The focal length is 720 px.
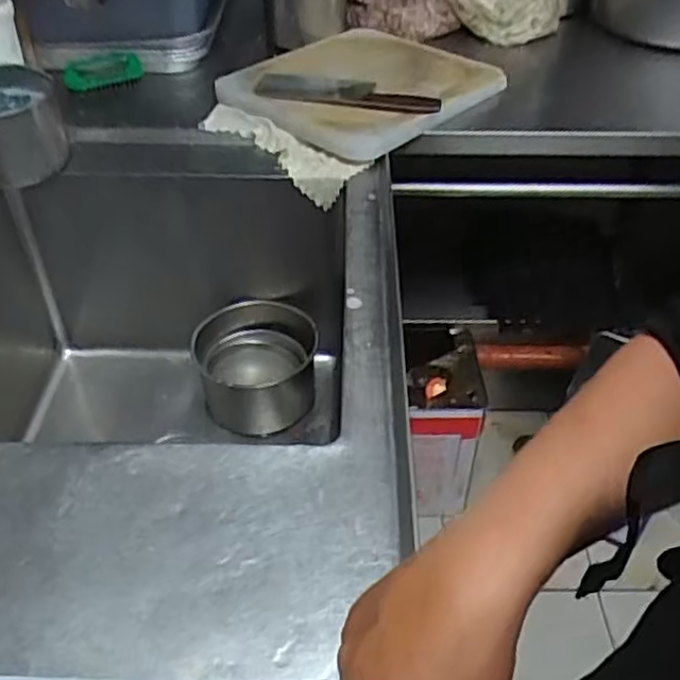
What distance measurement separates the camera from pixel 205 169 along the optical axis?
1129 mm

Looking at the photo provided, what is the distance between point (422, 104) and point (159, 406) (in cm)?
70.8

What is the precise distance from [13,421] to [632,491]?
1215mm

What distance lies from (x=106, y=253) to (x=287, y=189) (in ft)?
1.05

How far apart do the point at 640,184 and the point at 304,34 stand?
725 mm

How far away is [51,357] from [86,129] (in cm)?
41.0

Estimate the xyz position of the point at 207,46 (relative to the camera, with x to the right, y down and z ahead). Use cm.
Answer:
(-23.1, -51.4, 125.8)

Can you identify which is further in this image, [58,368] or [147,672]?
[58,368]

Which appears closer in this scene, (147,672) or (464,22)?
(147,672)

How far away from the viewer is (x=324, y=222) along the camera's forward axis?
43.02 inches

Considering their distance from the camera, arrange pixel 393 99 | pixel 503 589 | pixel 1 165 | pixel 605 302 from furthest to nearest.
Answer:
pixel 605 302, pixel 393 99, pixel 1 165, pixel 503 589

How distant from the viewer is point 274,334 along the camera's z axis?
1221 mm

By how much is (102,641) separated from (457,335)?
3.617 ft

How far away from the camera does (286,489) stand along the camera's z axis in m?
0.64

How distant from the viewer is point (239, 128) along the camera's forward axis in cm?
110.6

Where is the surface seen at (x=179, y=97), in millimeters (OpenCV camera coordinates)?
(-266, -402, 1191)

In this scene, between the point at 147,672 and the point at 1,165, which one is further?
the point at 1,165

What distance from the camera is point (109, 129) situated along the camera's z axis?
108.9cm

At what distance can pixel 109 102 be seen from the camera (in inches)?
45.42

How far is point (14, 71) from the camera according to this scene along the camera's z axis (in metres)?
1.02

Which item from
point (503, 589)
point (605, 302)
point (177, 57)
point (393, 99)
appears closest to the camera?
point (503, 589)

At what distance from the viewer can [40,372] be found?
127.9cm

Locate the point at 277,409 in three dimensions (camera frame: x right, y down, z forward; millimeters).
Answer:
(-97, 109, 1122)
